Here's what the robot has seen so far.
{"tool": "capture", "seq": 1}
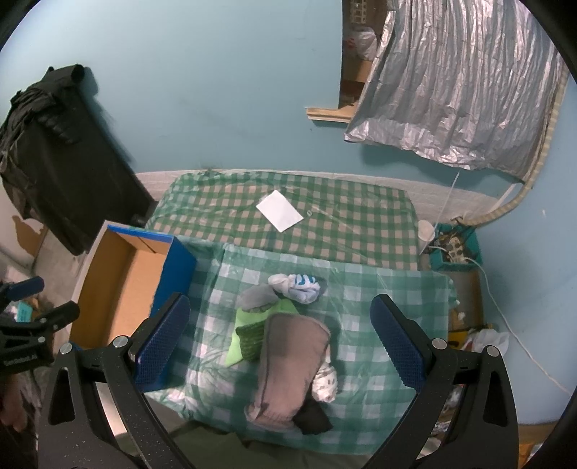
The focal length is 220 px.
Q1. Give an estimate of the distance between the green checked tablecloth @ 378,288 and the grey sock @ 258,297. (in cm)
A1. approximately 24.0 cm

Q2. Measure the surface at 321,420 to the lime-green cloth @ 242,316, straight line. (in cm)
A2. approximately 24.7 cm

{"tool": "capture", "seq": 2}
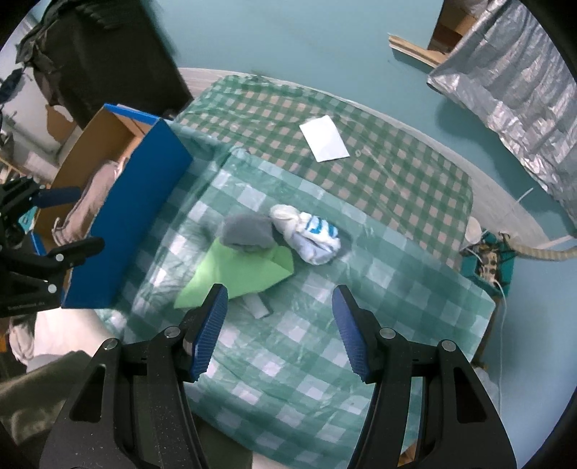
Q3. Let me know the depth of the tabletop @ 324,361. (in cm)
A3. approximately 25.1 cm

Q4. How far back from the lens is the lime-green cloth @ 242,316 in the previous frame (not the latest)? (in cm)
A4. approximately 40.7 cm

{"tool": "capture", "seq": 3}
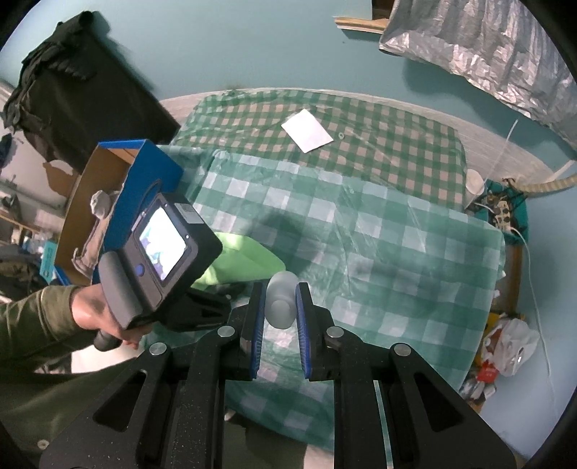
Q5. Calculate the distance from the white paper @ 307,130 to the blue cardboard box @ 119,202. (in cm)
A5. approximately 65.4 cm

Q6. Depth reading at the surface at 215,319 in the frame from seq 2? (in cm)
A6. approximately 9.7 cm

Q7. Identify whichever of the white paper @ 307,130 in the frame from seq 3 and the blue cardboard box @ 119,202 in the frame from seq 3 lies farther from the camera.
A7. the white paper

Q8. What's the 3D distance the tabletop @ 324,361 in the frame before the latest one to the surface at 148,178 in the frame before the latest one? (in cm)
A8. approximately 34.7 cm

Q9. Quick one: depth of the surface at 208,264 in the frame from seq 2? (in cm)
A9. approximately 29.6 cm

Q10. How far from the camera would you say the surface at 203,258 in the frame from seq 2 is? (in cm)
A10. approximately 30.1 cm

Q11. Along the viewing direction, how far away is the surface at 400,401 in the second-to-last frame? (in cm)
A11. approximately 4.2 cm

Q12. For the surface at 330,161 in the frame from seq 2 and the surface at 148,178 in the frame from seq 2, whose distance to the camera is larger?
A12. the surface at 330,161 in the frame from seq 2

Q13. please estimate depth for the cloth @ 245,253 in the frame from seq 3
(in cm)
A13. approximately 30.8 cm

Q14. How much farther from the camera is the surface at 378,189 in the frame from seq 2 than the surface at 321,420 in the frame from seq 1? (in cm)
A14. 38.9 cm

